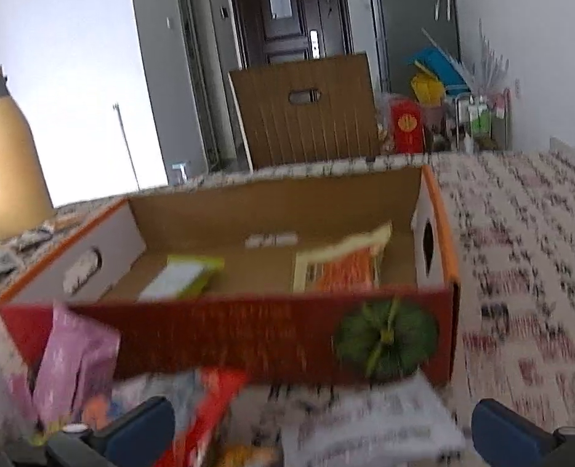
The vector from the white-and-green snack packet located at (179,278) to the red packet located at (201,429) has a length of 20 centimeters.
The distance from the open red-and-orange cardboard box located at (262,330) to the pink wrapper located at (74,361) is 12 centimeters.
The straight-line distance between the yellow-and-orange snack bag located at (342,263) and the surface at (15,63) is 328 centimeters.
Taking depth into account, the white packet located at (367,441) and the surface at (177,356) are 14 centimeters apart.
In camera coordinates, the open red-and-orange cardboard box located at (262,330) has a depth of 25 centimeters.
